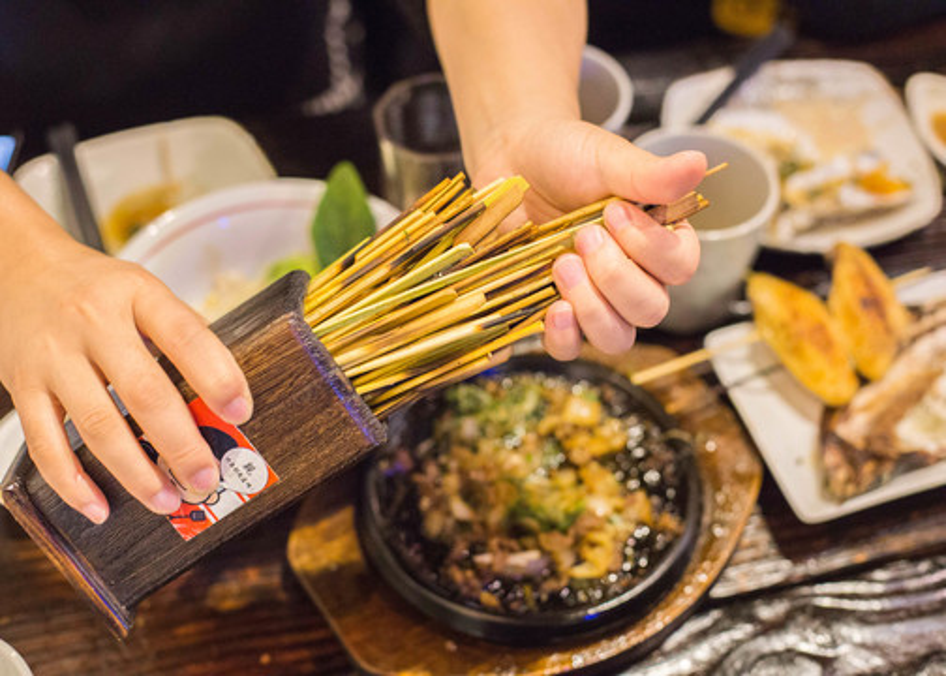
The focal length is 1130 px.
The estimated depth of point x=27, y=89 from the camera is 0.796 m.
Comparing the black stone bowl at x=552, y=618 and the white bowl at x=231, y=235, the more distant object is the white bowl.
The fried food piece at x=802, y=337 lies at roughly 0.646 m from the camera.
